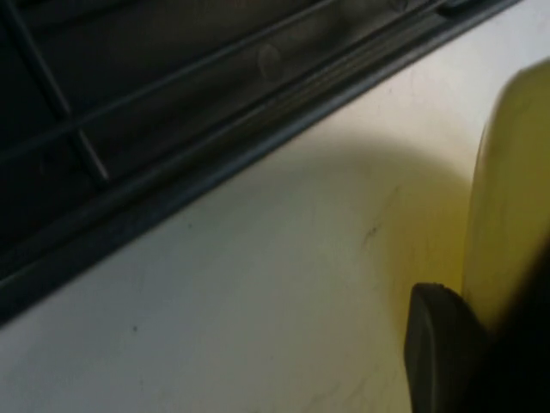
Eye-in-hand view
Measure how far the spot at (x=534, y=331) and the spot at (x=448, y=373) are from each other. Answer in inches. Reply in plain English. About 1.0 in, straight-line.
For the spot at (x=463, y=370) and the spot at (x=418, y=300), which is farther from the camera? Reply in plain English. The spot at (x=418, y=300) is more distant.
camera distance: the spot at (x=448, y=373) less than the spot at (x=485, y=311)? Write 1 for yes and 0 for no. 1
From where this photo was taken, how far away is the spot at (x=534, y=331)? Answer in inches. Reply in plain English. Roughly 3.8 in.
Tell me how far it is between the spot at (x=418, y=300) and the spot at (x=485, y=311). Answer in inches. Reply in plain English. 0.6 in
